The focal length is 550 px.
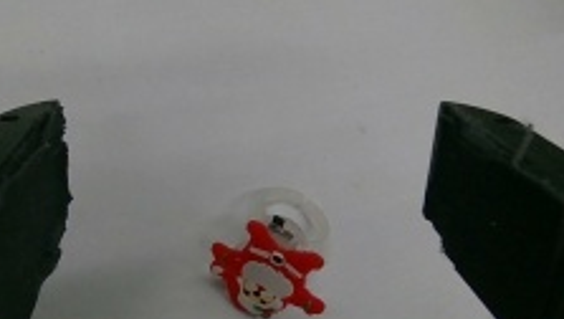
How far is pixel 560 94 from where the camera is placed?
0.216 m

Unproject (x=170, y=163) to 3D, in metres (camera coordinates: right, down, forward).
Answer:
(-0.031, 0.001, 0.150)

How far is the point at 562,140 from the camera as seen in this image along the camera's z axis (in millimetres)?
207

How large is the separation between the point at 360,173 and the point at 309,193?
0.062 ft

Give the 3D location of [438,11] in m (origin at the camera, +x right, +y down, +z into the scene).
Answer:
(0.058, -0.056, 0.213)

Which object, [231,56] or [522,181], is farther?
[231,56]

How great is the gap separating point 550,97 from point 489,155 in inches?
5.56

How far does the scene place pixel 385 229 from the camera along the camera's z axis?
0.542 ft

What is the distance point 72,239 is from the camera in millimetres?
132

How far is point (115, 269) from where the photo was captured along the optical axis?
13.3 cm

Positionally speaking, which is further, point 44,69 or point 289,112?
point 289,112

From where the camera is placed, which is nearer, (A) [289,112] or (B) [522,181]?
(B) [522,181]

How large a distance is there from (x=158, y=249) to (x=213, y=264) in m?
0.016

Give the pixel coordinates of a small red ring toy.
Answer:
(264, 277)

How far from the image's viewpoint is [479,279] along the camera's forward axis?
96mm

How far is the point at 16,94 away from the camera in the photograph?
14.1 cm

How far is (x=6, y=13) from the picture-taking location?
149 millimetres
